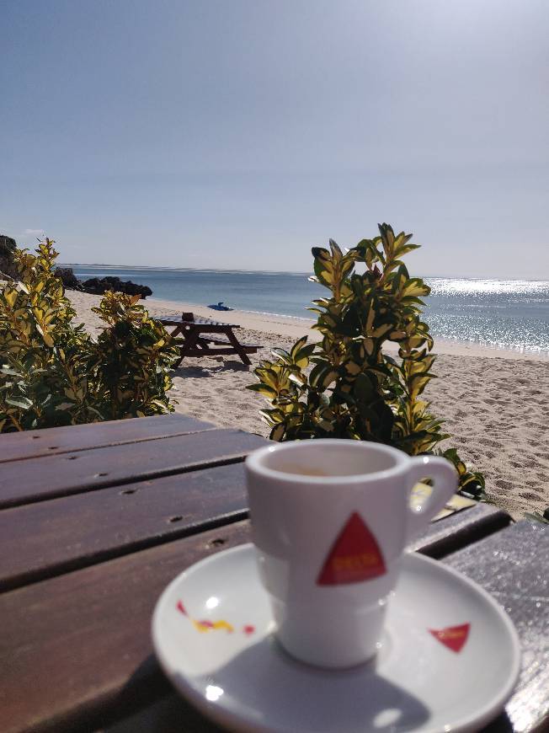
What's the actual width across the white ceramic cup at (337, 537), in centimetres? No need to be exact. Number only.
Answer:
5
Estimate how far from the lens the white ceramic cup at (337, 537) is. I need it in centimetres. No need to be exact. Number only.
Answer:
25
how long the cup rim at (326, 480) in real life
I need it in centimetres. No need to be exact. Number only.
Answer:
6
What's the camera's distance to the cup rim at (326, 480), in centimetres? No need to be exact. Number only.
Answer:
25
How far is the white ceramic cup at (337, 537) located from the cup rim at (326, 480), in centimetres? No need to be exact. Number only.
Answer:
2
